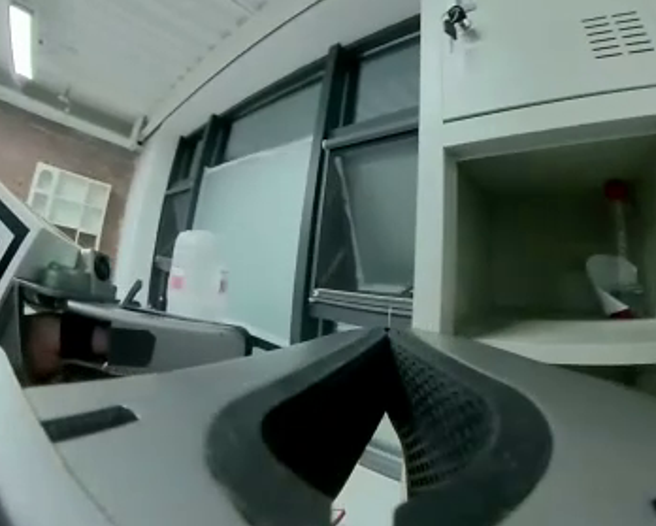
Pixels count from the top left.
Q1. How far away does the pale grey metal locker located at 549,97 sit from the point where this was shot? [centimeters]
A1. Approximately 18.9 centimeters.

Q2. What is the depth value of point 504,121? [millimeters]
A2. Approximately 224 millimeters.

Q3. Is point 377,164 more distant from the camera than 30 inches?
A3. Yes.

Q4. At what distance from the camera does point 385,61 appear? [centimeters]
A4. Approximately 141.9 centimeters.

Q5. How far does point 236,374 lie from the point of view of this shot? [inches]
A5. Approximately 3.2 inches.

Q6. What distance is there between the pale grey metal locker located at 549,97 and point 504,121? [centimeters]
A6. Approximately 5.3 centimeters.

